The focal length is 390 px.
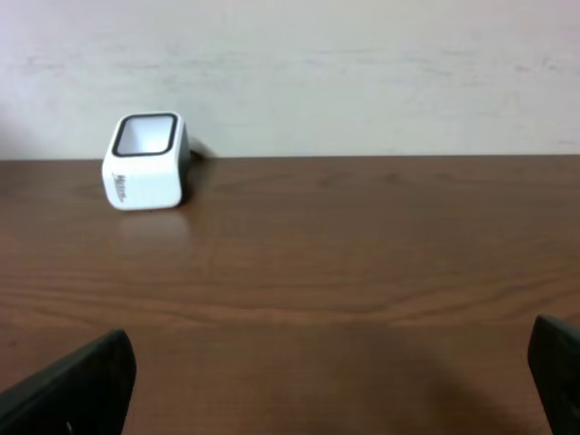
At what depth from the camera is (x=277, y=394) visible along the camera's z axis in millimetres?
271

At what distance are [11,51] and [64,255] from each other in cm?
34.6

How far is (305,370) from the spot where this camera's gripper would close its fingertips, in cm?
20.5

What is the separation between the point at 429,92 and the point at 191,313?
445 millimetres

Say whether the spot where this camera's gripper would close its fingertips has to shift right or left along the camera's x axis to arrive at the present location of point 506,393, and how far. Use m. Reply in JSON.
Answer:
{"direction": "right", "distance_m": 0.140}

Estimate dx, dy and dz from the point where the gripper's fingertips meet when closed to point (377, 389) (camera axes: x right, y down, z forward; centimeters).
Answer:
(5.3, 8.4, 17.1)

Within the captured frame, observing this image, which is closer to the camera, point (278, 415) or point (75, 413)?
point (75, 413)

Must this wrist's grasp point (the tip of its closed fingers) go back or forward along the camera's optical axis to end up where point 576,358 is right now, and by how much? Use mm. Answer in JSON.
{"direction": "back", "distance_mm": 21}

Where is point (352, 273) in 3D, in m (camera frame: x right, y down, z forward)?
(0.060, 0.054, 0.372)

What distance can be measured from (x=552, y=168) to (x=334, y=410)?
498mm

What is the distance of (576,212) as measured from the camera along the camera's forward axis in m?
0.440

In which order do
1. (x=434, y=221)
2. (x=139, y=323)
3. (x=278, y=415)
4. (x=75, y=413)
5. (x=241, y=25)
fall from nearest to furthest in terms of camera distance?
(x=75, y=413)
(x=278, y=415)
(x=139, y=323)
(x=434, y=221)
(x=241, y=25)

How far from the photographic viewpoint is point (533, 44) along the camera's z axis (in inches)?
20.10

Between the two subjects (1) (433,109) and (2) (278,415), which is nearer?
(2) (278,415)

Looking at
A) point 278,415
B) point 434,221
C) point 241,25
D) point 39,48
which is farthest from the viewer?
point 39,48

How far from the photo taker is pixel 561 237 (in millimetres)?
399

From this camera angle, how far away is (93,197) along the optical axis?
1.775 feet

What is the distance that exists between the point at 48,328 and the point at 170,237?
0.472 ft

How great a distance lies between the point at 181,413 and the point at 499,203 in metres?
0.415

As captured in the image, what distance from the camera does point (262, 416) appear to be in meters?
0.258

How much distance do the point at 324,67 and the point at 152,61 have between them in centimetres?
24.2

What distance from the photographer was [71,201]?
53.4 centimetres

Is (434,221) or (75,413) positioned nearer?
(75,413)

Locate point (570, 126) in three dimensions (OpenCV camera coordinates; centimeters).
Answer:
(43.1, -14.0, 56.2)

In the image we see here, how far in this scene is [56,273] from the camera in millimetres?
405

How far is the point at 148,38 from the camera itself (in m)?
0.552

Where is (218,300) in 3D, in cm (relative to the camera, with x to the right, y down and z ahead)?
(-6.3, 7.3, 35.5)
